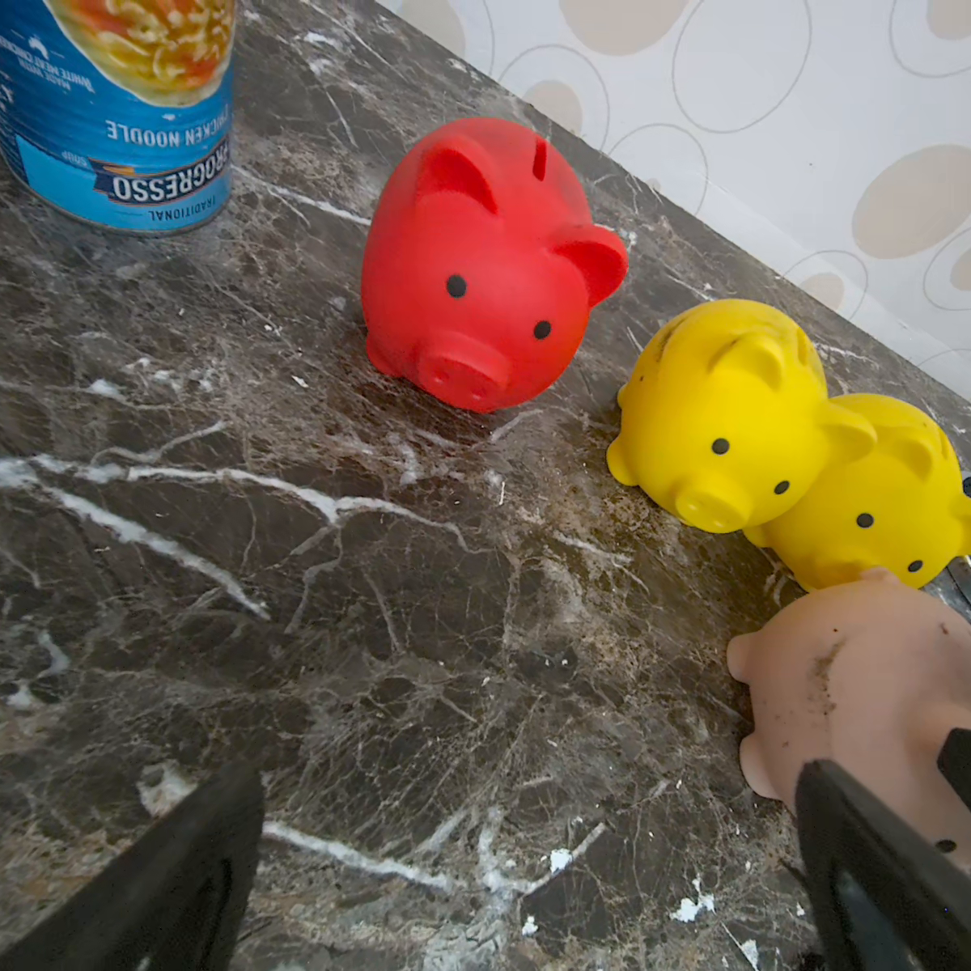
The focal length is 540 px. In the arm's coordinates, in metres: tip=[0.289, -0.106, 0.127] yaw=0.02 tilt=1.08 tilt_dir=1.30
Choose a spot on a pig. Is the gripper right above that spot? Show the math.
Pig: pixel (734, 430)
Where the gripper would land: (359, 811)
Error right in the picture ≈ 0.124 m
Error up in the picture ≈ 0.138 m
Picture right, in the arm's axes = (cos(yaw), sin(yaw)) = (cos(0.02), sin(0.02)) = (1.000, 0.020)
Picture up, in the arm's axes = (-sin(yaw), cos(yaw)) = (-0.020, 1.000)
Move = error right × picture right + error up × picture up = 0.124 × (1.000, 0.020) + 0.138 × (-0.020, 1.000) = (0.121, 0.140) m
New position = tip + move = (0.289, -0.106) + (0.121, 0.140) = (0.410, 0.034) m
Length of the move = √(0.121² + 0.140²) = 0.185 m
Lined up (within 0.02 m)? 0.185 ≥ 0.02, so no
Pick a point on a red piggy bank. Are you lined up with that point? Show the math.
Red piggy bank: pixel (491, 265)
Where the gripper would land: (359, 811)
Error right in the picture ≈ 0.000 m
Error up in the picture ≈ 0.158 m
Picture right, in the arm's axes = (cos(yaw), sin(yaw)) = (cos(0.02), sin(0.02)) = (1.000, 0.020)
Picture up, in the arm's axes = (-sin(yaw), cos(yaw)) = (-0.020, 1.000)
Move = error right × picture right + error up × picture up = 0.000 × (1.000, 0.020) + 0.158 × (-0.020, 1.000) = (-0.003, 0.158) m
New position = tip + move = (0.289, -0.106) + (-0.003, 0.158) = (0.286, 0.052) m
Length of the move = √((-0.003)² + 0.158²) = 0.158 m
Lined up (within 0.02 m)? 0.158 ≥ 0.02, so no
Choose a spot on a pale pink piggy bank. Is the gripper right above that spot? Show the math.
Pale pink piggy bank: pixel (868, 669)
Where the gripper would land: (359, 811)
Error right in the picture ≈ 0.185 m
Error up in the picture ≈ 0.047 m
Picture right, in the arm's axes = (cos(yaw), sin(yaw)) = (cos(0.02), sin(0.02)) = (1.000, 0.020)
Picture up, in the arm's axes = (-sin(yaw), cos(yaw)) = (-0.020, 1.000)
Move = error right × picture right + error up × picture up = 0.185 × (1.000, 0.020) + 0.047 × (-0.020, 1.000) = (0.184, 0.051) m
New position = tip + move = (0.289, -0.106) + (0.184, 0.051) = (0.473, -0.055) m
Length of the move = √(0.184² + 0.051²) = 0.191 m
Lined up (within 0.02 m)? 0.191 ≥ 0.02, so no
